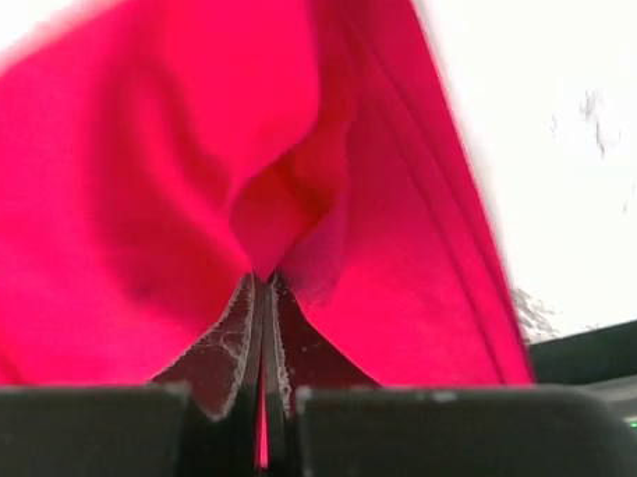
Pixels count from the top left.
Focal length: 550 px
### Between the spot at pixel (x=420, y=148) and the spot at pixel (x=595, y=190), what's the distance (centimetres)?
5.3 cm.

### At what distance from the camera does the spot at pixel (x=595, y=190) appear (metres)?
0.166 m.

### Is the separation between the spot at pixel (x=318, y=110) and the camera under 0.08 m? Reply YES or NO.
NO.

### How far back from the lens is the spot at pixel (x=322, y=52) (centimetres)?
15.3 cm.

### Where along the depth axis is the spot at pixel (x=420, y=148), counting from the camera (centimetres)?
16.4 cm.

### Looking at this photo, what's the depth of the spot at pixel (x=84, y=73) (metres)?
0.159 m.

